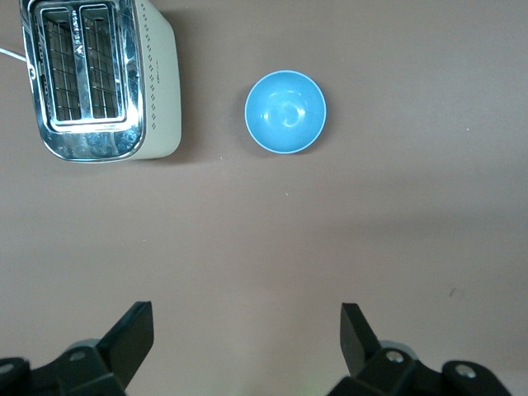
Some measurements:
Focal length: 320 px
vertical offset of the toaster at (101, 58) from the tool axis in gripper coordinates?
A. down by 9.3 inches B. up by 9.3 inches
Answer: B
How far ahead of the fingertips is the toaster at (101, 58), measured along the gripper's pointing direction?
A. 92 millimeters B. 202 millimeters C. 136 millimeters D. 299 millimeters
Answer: D
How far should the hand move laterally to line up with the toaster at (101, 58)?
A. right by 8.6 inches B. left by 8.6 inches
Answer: B
